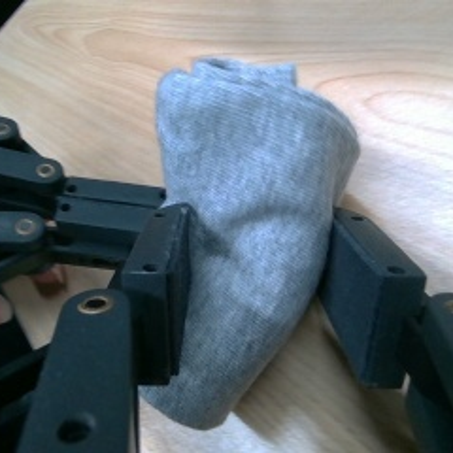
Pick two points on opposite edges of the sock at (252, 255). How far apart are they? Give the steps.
True size: about 6.7 cm
Endpoints: (248, 387), (258, 66)
Size in pixels = sqrt((258 - 248)^2 + (387 - 66)^2) = 321 px
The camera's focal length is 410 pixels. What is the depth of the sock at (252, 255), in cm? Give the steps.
Depth = focal length * true size / size in pixels = 410 * 6.7 / 321 = 8.6 cm
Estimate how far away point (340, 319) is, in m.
0.082
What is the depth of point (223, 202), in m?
0.087
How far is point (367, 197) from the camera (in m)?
0.116
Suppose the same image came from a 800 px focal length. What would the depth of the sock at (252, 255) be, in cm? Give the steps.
Depth = focal length * true size / size in pixels = 800 * 6.7 / 321 = 16.7 cm
